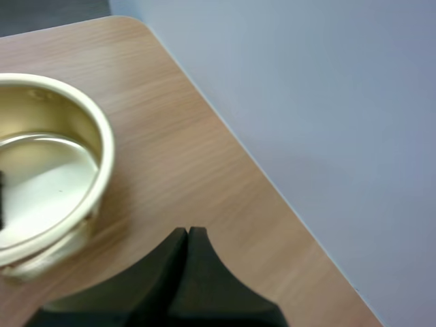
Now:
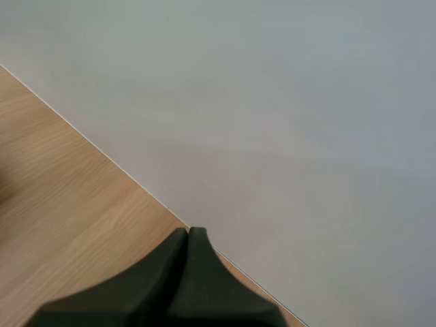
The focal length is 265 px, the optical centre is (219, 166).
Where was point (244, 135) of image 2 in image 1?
out of view
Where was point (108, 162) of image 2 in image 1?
[271, 190]
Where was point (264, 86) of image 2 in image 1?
out of view
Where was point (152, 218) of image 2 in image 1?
[333, 304]
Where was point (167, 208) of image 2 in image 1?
[357, 290]
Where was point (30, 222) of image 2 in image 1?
hidden
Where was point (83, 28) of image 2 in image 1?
out of view
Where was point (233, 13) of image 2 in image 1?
out of view
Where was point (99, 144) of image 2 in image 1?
[264, 160]
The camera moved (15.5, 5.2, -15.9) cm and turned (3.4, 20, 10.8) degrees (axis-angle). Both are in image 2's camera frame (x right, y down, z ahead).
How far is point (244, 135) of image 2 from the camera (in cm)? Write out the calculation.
Same point in image 1: out of view, so can't triangulate
Depth ≈ 27.9 cm
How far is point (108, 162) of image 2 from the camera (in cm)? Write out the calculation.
Same point in image 1: (271, 190)
Lens distortion: small
Without the rotation = (271, 190) rotated by (-3.4, -20, -10.8) degrees = (183, 204)
Parallax in x = 183 - 108 = 75 px
Pixels from centre = 183 - 219 = -36 px
Depth = (focal length · move right - pixels from centre · move ahead) / parallax = (265 · 15.5 - (-36) · (-15.9)) / 75 = (4107.5 - 572.4) / 75 = 3535.1 / 75 = 47.1 cm
